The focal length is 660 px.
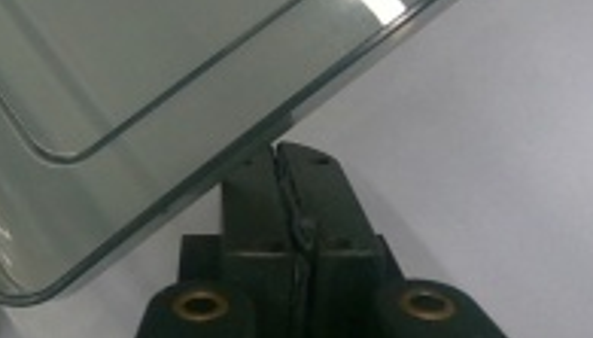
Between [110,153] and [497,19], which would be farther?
[497,19]

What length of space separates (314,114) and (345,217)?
0.119 feet

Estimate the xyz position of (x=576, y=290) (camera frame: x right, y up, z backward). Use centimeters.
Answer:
(4.7, -2.1, -11.9)

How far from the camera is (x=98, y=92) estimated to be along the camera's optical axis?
0.11 metres

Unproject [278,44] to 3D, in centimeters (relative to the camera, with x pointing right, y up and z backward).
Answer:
(-0.4, 2.3, -12.0)

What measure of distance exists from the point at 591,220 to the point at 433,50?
0.134 feet

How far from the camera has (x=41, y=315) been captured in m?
0.10

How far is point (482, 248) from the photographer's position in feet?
0.39

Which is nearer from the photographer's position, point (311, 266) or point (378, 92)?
point (311, 266)

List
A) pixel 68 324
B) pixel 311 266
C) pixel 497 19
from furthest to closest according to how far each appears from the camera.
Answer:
pixel 497 19 > pixel 68 324 > pixel 311 266

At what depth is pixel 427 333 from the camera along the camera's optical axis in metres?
0.07

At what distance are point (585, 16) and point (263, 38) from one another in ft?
0.20

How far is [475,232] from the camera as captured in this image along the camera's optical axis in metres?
0.12

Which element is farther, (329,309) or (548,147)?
(548,147)

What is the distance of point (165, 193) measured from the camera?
9.7cm

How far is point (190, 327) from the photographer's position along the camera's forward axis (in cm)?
6.7

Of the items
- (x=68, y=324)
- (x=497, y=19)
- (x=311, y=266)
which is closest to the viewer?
(x=311, y=266)

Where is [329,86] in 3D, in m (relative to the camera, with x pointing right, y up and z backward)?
(0.006, 0.015, -0.121)

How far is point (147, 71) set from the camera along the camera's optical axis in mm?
114

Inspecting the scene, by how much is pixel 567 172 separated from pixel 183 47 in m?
0.07

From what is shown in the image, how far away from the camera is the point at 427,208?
11.9 cm

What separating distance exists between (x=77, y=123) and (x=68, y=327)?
0.03 m
